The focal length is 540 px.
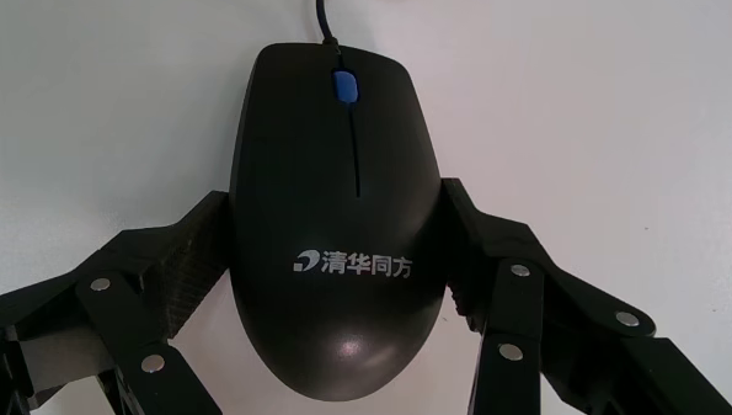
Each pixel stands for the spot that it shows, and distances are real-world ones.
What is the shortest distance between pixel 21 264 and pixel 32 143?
0.038 metres

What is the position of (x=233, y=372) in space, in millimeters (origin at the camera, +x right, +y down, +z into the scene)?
(-42, 52, 168)

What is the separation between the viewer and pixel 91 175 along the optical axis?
0.160m

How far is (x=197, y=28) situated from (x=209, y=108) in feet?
0.104

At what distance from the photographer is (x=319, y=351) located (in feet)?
0.421

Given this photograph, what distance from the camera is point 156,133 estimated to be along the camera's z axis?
17.2cm

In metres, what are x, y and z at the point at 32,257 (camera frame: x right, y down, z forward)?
(-0.099, 0.015, 0.149)

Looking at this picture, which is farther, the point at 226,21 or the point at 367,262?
the point at 226,21

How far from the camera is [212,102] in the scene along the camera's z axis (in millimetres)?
182

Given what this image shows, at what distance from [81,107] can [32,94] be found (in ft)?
0.051

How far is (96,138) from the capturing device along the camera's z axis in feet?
0.537

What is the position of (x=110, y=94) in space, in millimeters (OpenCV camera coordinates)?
(-85, -38, 168)

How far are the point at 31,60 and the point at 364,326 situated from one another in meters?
0.134

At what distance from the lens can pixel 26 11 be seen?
16.3 cm

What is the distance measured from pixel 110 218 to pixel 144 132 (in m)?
0.031

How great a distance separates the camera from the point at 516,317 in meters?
0.105

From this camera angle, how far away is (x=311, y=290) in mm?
128

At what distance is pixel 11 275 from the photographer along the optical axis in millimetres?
146

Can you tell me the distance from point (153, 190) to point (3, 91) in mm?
56
